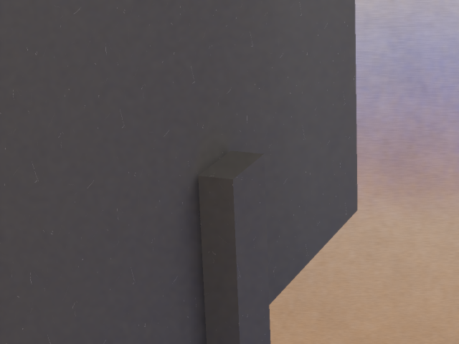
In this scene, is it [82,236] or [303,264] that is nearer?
[82,236]

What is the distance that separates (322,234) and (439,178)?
45.8cm

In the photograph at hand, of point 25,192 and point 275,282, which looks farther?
point 275,282

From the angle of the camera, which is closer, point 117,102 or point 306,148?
point 117,102

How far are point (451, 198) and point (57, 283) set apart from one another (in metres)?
0.913

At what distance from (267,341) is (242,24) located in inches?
8.93

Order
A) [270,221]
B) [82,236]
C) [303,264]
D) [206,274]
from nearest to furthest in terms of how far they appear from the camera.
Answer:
[82,236] → [206,274] → [270,221] → [303,264]

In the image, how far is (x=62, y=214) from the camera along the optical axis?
0.773m

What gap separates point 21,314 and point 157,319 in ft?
0.560

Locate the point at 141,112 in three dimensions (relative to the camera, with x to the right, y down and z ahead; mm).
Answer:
(-53, -36, 851)

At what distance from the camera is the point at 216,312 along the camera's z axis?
3.156ft

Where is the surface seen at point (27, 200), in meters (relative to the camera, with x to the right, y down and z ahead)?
(-0.105, 0.015, 0.738)

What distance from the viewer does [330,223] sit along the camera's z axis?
1.205 m

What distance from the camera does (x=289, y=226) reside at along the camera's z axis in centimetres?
111.0

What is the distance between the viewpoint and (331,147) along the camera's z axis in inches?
46.76

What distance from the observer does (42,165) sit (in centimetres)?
74.8

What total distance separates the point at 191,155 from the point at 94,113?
14.0 cm

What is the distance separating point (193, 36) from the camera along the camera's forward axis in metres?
0.911

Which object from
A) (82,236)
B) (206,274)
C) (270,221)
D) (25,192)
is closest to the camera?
(25,192)

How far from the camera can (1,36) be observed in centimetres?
70.0

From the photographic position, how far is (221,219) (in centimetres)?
93.7

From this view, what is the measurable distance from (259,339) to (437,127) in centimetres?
65.6

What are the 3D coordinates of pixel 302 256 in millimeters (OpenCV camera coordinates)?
(59, 68, 1144)
